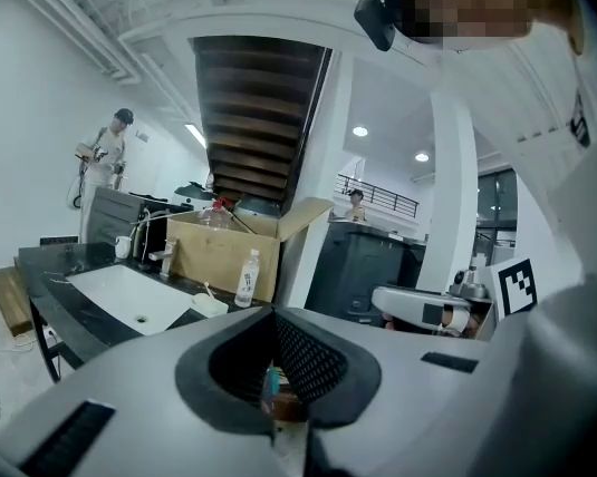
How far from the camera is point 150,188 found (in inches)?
95.74

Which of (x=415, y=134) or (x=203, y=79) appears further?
(x=415, y=134)

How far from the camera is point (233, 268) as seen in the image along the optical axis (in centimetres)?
67.8

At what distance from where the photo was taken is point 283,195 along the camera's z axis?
2770 millimetres

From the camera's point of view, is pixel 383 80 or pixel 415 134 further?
pixel 415 134

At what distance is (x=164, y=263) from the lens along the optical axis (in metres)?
0.602

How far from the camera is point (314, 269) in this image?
3.153ft

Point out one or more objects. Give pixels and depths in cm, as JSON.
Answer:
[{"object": "dish", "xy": [206, 303], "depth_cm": 50.2}]

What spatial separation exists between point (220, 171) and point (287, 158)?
1.173 meters

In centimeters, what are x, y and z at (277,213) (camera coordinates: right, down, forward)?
(-23.0, -27.5, 180.8)

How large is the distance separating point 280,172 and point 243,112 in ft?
3.178

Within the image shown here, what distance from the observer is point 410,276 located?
1310mm

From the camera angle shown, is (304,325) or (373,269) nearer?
(304,325)

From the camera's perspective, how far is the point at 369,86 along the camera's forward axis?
71.91 inches

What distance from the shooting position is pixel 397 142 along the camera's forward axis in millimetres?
3054

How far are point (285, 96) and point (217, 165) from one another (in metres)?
1.578

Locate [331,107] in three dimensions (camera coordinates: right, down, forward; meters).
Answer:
(0.262, -0.921, 0.990)

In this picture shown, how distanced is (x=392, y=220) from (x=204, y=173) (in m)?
6.244
